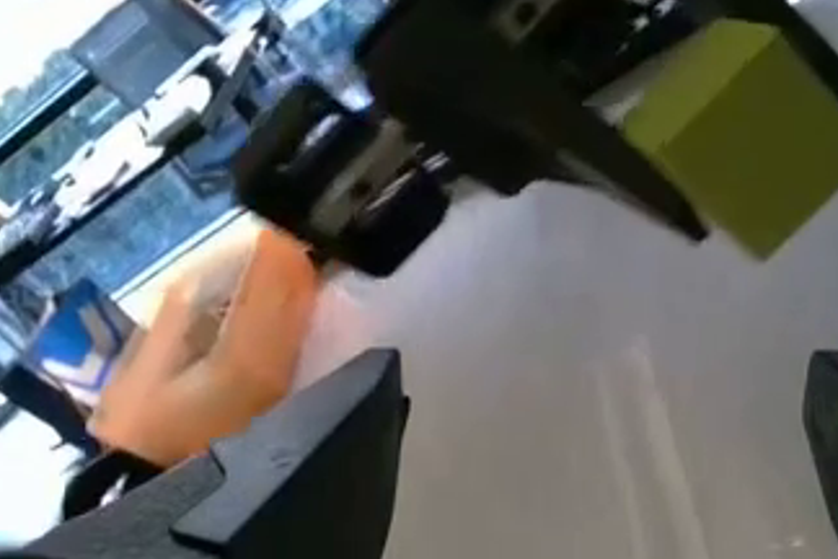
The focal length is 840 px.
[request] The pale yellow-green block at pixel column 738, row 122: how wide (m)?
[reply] roughly 0.039 m
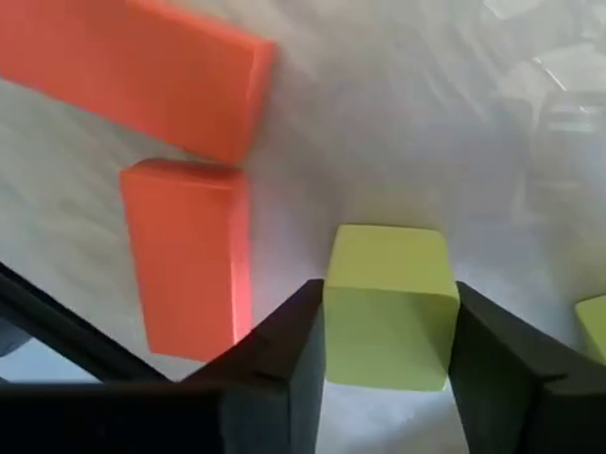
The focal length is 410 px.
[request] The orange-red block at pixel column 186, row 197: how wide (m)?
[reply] roughly 0.031 m
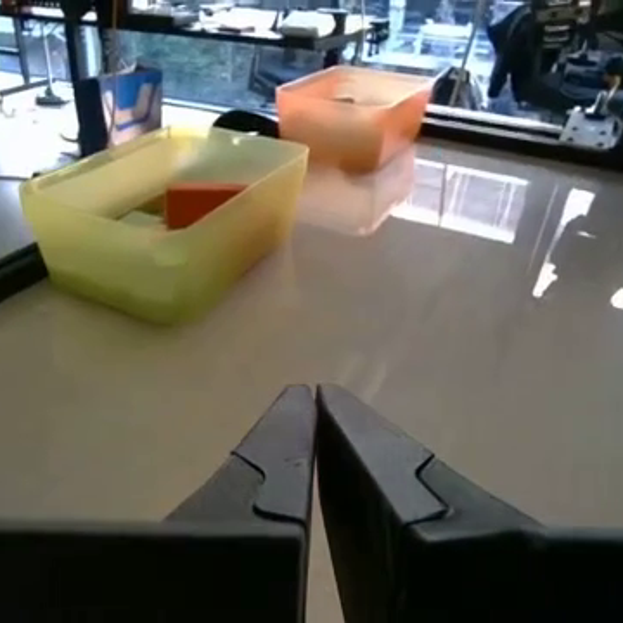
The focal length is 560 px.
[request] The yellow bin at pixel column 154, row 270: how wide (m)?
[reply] roughly 0.195 m
